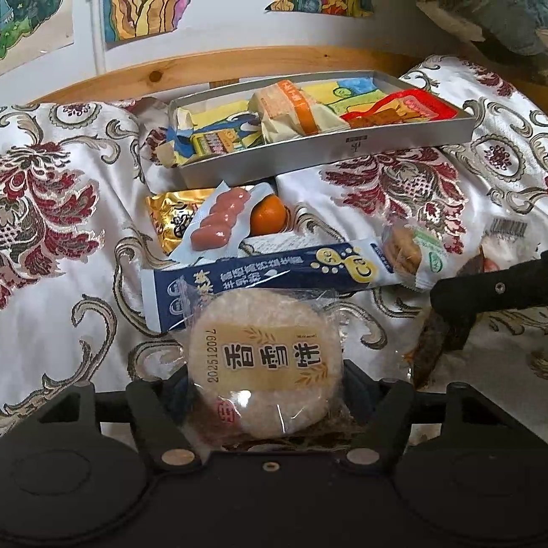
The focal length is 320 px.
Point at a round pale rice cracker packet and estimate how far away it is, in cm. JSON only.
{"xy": [266, 413], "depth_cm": 12.0}
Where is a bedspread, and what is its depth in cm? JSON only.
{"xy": [41, 231], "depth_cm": 18.4}
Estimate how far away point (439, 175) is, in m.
0.265
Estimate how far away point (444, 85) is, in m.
0.357
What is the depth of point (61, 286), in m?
0.168
